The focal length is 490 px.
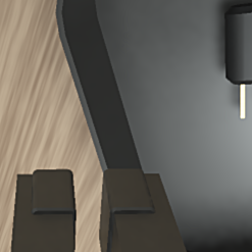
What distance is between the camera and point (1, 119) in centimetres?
30.3

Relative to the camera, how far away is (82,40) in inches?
9.15

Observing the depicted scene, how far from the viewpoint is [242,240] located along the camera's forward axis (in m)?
0.302

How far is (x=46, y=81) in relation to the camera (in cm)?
29.2

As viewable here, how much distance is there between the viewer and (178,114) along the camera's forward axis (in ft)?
0.933

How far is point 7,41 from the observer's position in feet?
0.943

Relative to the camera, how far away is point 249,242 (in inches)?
11.90
